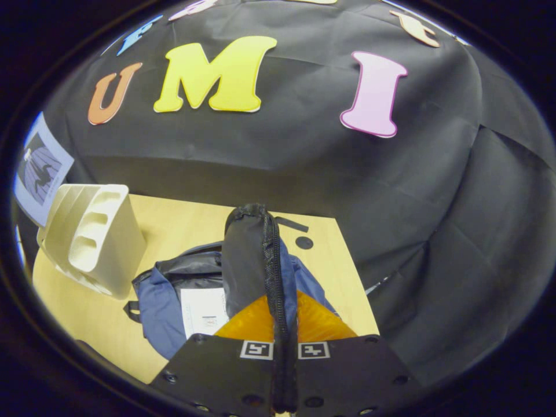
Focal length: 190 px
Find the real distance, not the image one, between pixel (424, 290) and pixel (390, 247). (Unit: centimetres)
26.9 centimetres
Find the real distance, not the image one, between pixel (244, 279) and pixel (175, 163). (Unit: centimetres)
55.7 centimetres
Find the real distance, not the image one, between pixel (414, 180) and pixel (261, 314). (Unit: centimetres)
64.3 centimetres
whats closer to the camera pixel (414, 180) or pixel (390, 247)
pixel (414, 180)
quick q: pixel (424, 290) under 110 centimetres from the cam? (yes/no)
yes
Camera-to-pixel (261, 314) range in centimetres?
9.7 centimetres
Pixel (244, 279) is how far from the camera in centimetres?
13.8 centimetres
